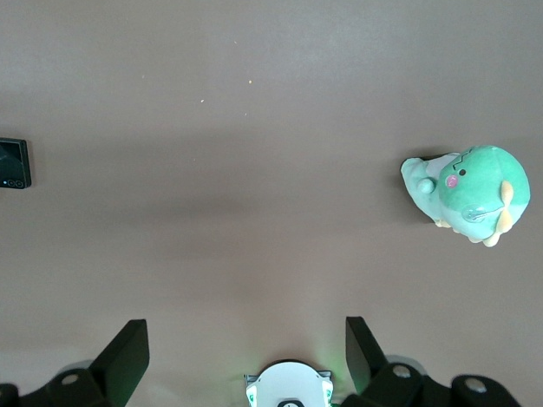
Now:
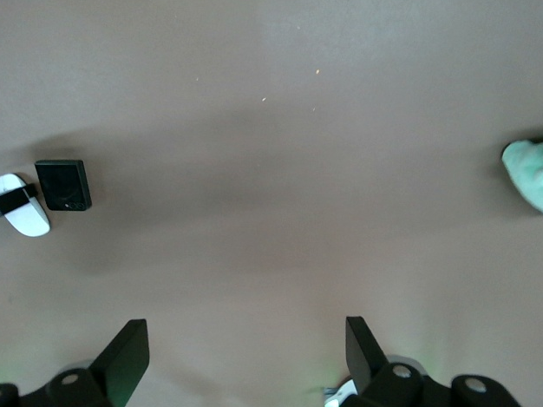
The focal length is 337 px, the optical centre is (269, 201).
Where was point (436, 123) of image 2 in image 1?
[348, 136]
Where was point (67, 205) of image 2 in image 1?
[5, 182]
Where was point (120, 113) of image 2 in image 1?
[67, 99]
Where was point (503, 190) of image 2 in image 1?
[402, 198]
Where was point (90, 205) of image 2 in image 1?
[29, 184]
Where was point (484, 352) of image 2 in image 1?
[387, 343]
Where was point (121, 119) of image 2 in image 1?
[68, 105]
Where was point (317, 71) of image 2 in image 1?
[250, 82]
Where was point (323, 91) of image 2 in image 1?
[255, 99]
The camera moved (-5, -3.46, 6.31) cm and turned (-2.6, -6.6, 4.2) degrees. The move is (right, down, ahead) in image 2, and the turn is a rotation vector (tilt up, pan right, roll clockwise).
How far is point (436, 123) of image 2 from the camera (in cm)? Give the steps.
In image 1: (348, 136)
Lens distortion: small
Corrected for the turn = (348, 136) rotated by (2.6, 6.6, -4.2) degrees = (385, 110)
Disparity in x = 385 - 436 = -51 px
Pixels from centre = 385 - 269 = 116 px
Depth = (focal length * move right - pixels from centre * move ahead) / disparity = (337 * (-5) - 116 * 6.31) / (-51) = (-1685 - 731.96) / (-51) = -2416.96 / (-51) = 47.4 cm
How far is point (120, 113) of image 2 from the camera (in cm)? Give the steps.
In image 1: (67, 99)
Lens distortion: small
Corrected for the turn = (67, 99) rotated by (2.6, 6.6, -4.2) degrees = (107, 102)
Disparity in x = 107 - 120 = -13 px
Pixels from centre = 107 - 269 = -162 px
Depth = (focal length * move right - pixels from centre * move ahead) / disparity = (337 * (-5) - (-162) * 6.31) / (-13) = (-1685 - (-1022.22)) / (-13) = -662.78 / (-13) = 51.0 cm
